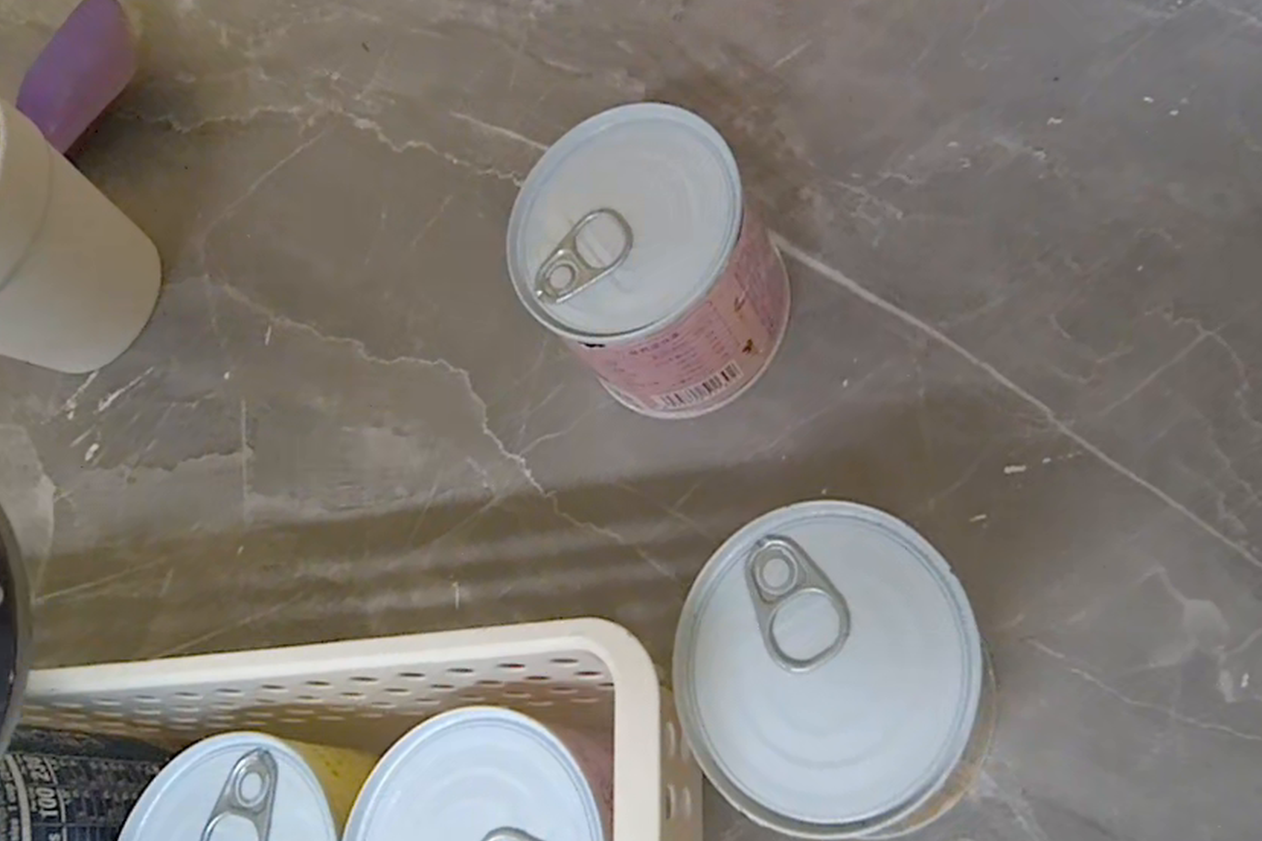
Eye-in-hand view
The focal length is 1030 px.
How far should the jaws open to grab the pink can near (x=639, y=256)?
around 3.7 inches
